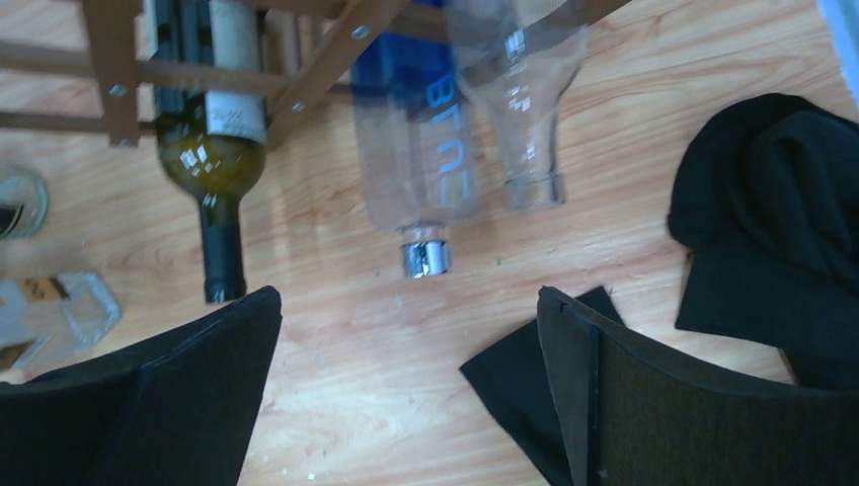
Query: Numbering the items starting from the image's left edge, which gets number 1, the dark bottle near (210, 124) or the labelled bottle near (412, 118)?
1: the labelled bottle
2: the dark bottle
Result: 2: the dark bottle
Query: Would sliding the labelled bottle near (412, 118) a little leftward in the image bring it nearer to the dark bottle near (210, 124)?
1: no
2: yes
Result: 2: yes
